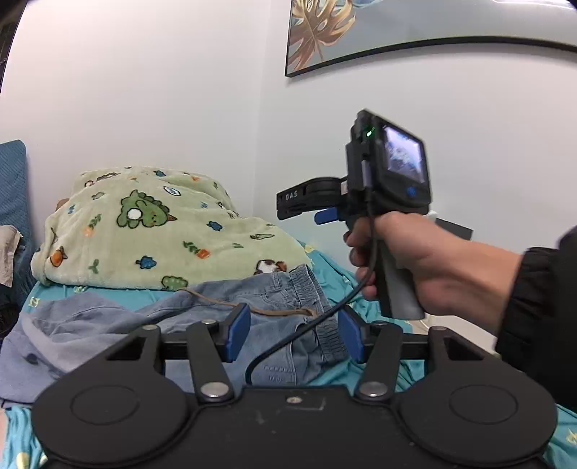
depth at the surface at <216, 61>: 106.3 cm
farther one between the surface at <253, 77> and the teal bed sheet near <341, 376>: the surface at <253, 77>
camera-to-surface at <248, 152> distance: 134.6 cm
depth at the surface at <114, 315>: 41.6 cm
